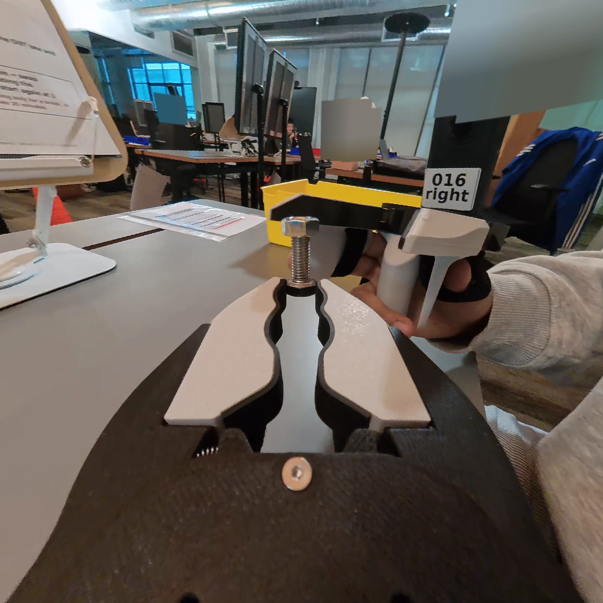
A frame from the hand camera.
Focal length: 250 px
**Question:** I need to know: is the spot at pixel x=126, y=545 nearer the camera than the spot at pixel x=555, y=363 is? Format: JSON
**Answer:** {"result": true}

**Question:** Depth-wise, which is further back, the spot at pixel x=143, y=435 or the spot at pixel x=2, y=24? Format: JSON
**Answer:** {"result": "spot at pixel x=2, y=24"}

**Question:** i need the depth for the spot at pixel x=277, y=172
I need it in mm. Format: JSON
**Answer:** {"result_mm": 3181}

